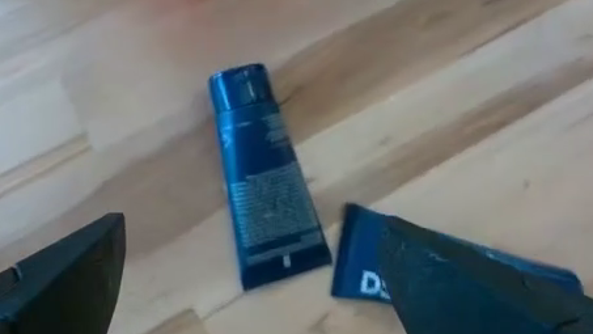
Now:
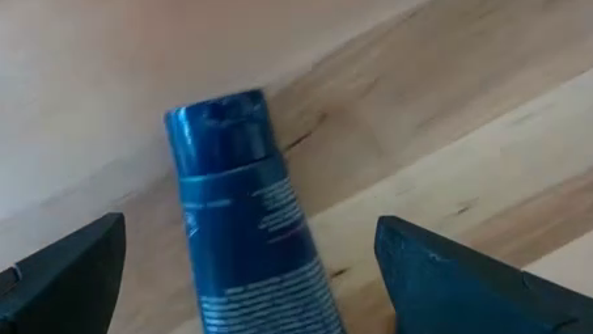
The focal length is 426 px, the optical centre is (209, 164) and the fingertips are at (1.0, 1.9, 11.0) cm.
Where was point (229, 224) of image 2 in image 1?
[247, 137]
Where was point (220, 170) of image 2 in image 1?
[242, 106]
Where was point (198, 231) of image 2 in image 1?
[229, 143]
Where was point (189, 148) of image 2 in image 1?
[223, 95]
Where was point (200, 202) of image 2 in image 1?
[231, 125]
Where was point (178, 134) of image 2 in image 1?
[216, 88]
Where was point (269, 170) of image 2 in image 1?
[269, 107]
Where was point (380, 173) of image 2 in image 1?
[332, 121]
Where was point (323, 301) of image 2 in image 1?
[302, 187]
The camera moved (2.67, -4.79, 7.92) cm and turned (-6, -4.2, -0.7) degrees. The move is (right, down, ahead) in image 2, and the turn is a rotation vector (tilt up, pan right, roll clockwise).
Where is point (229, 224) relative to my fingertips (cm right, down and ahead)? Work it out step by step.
In image 1: (247, 137)
Lens distortion: small
With the camera's turn undone = (247, 137) rotated by (6, 4.2, 0.7) degrees = (280, 92)
Shift in y = 92 − 224 = -132 px
Pixels from centre = 92 − 164 = -72 px
Depth = (focal length × move down − pixels from centre × move ahead) ÷ shift = (426 × (-4.79) − (-72) × 7.92) ÷ (-132) = (-2040.54 − (-570.24)) ÷ (-132) = -1470.3 ÷ (-132) = 11.1 cm
Right of the camera = (x − centre x) × depth ÷ focal length = (229 − 209) × 11.1 ÷ 426 = 0.5 cm
Down from the camera = (y − centre y) × depth ÷ focal length = (224 − 164) × 11.1 ÷ 426 = 1.6 cm
From the fingertips = (right, down, depth) − fingertips = (0.5, 1.6, 11.1) − (1.0, 1.9, 11.0) = (-0.5, -0.3, 0.1) cm
Between the fingers? yes
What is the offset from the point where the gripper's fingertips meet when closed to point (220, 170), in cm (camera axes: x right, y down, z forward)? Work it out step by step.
In image 1: (242, 106)
Lens distortion: small
With the camera's turn undone = (242, 106) rotated by (6, 4.2, 0.7) degrees = (276, 60)
Shift in y = 60 − 170 = -110 px
Pixels from centre = 60 − 164 = -104 px
Depth = (focal length × move down − pixels from centre × move ahead) ÷ shift = (426 × (-4.79) − (-104) × 7.92) ÷ (-110) = (-2040.54 − (-823.68)) ÷ (-110) = -1216.86 ÷ (-110) = 11.1 cm
Right of the camera = (x − centre x) × depth ÷ focal length = (220 − 209) × 11.1 ÷ 426 = 0.3 cm
Down from the camera = (y − centre y) × depth ÷ focal length = (170 − 164) × 11.1 ÷ 426 = 0.2 cm
From the fingertips = (right, down, depth) − fingertips = (0.3, 0.2, 11.1) − (1.0, 1.9, 11.0) = (-0.7, -1.7, 0.1) cm
Between the fingers? maybe
